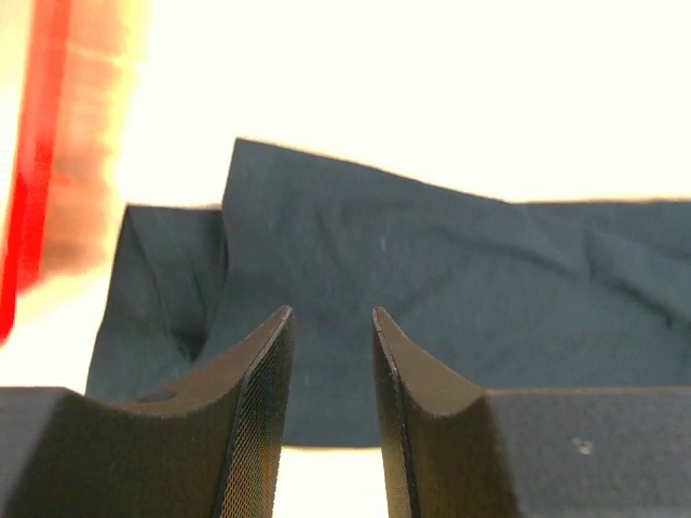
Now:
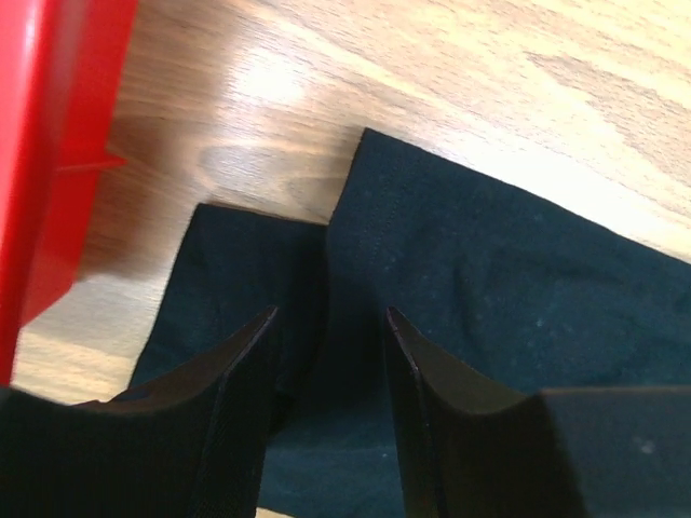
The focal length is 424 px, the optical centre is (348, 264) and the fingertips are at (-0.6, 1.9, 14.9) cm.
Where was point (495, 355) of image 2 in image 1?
[359, 273]
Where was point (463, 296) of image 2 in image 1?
[327, 237]
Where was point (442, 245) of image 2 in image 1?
[305, 205]
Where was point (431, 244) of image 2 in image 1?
[297, 206]
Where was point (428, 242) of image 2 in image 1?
[295, 205]
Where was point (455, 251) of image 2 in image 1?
[315, 208]
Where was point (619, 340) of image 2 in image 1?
[443, 249]
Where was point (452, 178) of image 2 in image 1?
[302, 161]
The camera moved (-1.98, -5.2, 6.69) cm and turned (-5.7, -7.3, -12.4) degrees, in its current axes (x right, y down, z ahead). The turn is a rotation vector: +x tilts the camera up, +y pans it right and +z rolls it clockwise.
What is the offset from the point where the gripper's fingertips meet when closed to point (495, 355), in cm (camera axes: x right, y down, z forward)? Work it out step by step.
Match in image 1: (359, 273)
Lens distortion: small
With the camera's turn undone = (359, 273) rotated by (5.7, 7.3, 12.4) degrees = (416, 239)
Shift in y = 239 - 355 = -116 px
Pixels from centre = 239 - 264 = -25 px
Depth = (focal length · move down - pixels from centre · move ahead) / shift = (424 · (-5.2) - (-25) · 6.69) / (-116) = (-2204.8 - (-167.25)) / (-116) = -2037.55 / (-116) = 17.6 cm
Right of the camera = (x - centre x) · depth / focal length = (495 - 348) · 17.6 / 424 = 6.1 cm
Down from the camera = (y - centre y) · depth / focal length = (355 - 264) · 17.6 / 424 = 3.8 cm
From the fingertips = (right, down, depth) - fingertips = (6.1, 3.8, 17.6) - (-0.6, 1.9, 14.9) = (6.7, 1.9, 2.7) cm
Between the fingers? no
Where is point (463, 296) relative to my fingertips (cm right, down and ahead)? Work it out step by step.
Match in image 1: (327, 237)
Lens distortion: small
With the camera's turn undone = (327, 237) rotated by (5.7, 7.3, 12.4) degrees = (392, 196)
Shift in y = 196 - 296 = -100 px
Pixels from centre = 196 - 264 = -68 px
Depth = (focal length · move down - pixels from centre · move ahead) / shift = (424 · (-5.2) - (-68) · 6.69) / (-100) = (-2204.8 - (-454.92)) / (-100) = -1749.88 / (-100) = 17.5 cm
Right of the camera = (x - centre x) · depth / focal length = (463 - 348) · 17.5 / 424 = 4.7 cm
Down from the camera = (y - centre y) · depth / focal length = (296 - 264) · 17.5 / 424 = 1.3 cm
From the fingertips = (right, down, depth) - fingertips = (4.7, 1.3, 17.5) - (-0.6, 1.9, 14.9) = (5.3, -0.6, 2.6) cm
Between the fingers? no
